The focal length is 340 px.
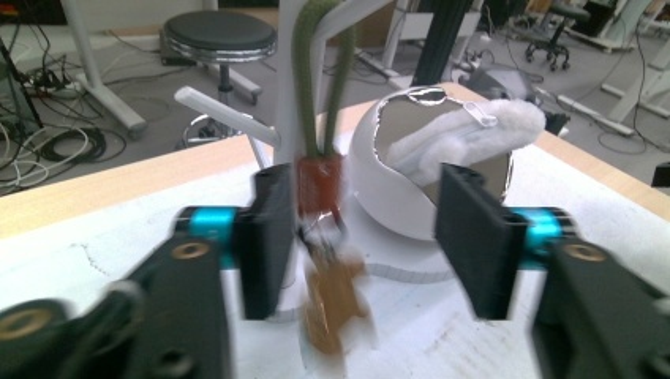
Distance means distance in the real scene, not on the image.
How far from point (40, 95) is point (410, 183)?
179.5cm

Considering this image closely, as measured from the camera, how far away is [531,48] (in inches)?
132.12

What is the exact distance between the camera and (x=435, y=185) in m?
0.241

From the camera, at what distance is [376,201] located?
0.265 m

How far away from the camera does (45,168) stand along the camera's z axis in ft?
3.713

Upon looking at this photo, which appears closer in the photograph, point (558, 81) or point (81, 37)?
point (81, 37)

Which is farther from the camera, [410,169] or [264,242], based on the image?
[410,169]

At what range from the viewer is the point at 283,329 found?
238 millimetres

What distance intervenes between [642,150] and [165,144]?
279.4 centimetres

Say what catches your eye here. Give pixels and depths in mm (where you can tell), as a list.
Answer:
- brown charm (331, 305)
- keychain (319, 196): 144 mm

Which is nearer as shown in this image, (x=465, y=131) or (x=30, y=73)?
(x=465, y=131)

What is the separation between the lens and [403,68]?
245.5cm

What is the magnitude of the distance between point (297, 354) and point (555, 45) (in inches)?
160.22

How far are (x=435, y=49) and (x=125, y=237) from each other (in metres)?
1.019

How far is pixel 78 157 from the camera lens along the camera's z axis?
120.0 centimetres

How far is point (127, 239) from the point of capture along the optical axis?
0.271m

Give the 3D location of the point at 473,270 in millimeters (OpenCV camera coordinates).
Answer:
(36, 21, 90)

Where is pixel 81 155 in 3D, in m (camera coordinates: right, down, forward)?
(-0.901, -0.121, 1.207)
